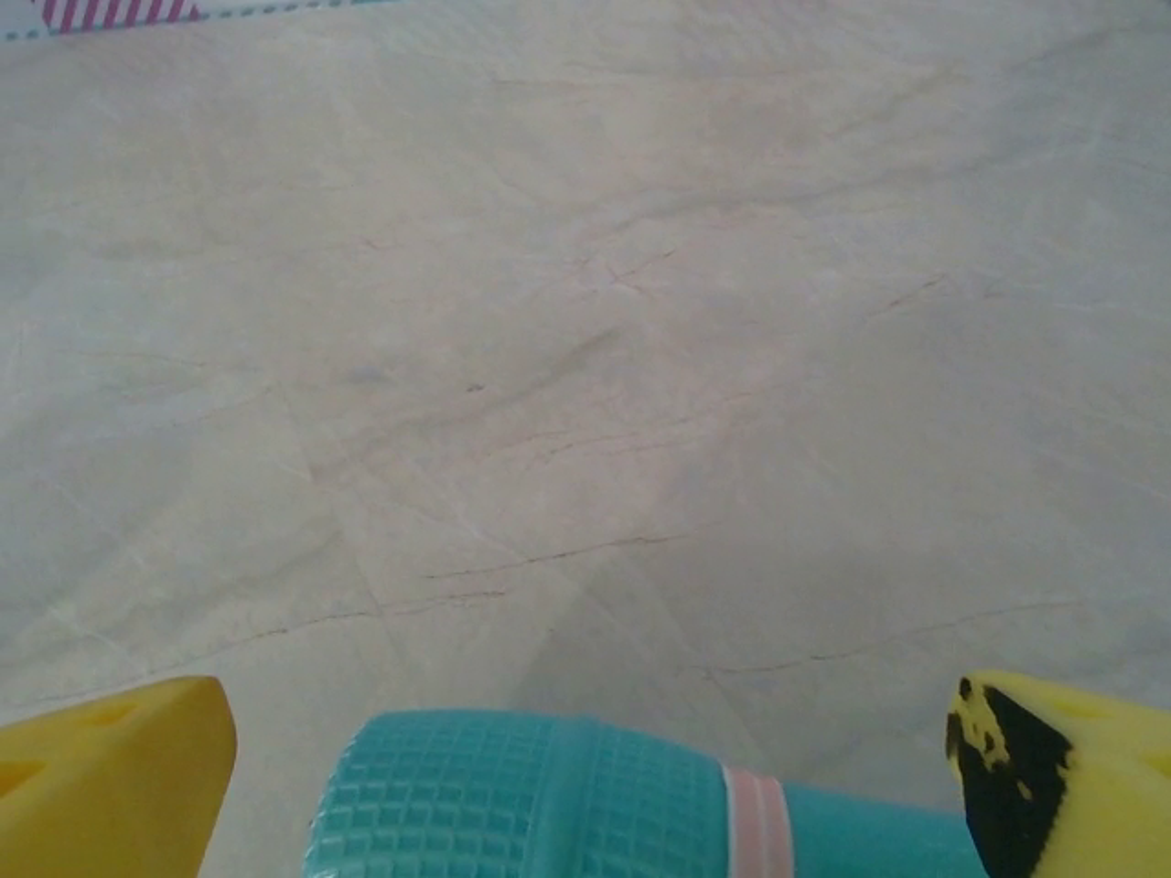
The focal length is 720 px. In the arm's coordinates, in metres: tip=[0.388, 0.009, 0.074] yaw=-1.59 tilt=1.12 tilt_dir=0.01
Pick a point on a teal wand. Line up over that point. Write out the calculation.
Teal wand: pixel (549, 805)
Going straight down, the gripper lands at: (596, 752)
Gap right in the picture ~ -0.007 m
Gap up in the picture ~ -0.007 m
Picture right, in the arm's axes = (cos(yaw), sin(yaw)) = (cos(-1.59), sin(-1.59)) = (-0.019, -1.000)
Picture up, in the arm's axes = (-sin(yaw), cos(yaw)) = (1.000, -0.019)
Move = gap right * picture right + gap up * picture up = -0.007 * (-0.019, -1.000) + (-0.007) * (1.000, -0.019) = (-0.007, 0.007) m
Goal = tip + move = (0.388, 0.009) + (-0.007, 0.007) = (0.381, 0.016) m
Length of the move = sqrt((-0.007)**2 + 0.007**2) = 0.010 m
Lined up before the move (within 0.02 m)? 0.010 < 0.02, so yes
